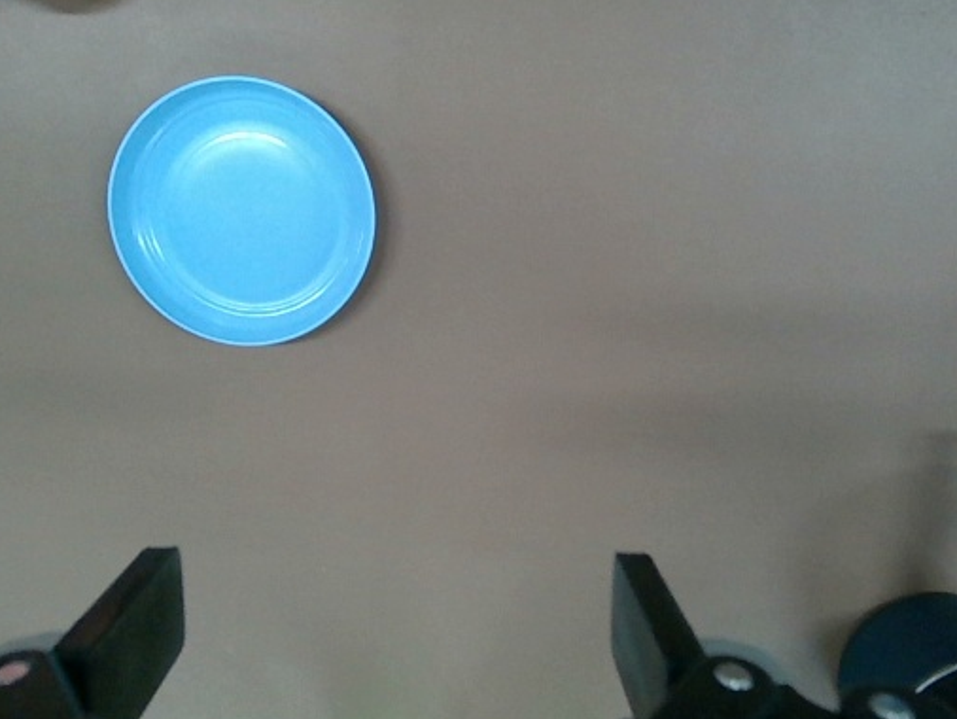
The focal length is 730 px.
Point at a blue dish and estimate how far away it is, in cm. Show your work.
Location: (241, 192)
Endpoints: (144, 113), (339, 308)
Apparent span = √((339 − 144)² + (308 − 113)²) = 276 px
Real span ≈ 19.8 cm
Distance from the camera = focal length × real span ÷ apparent span = 730 × 19.8 ÷ 276 = 52.4 cm
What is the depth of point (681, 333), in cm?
57.3
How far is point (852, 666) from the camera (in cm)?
61.4
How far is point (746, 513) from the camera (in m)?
0.608
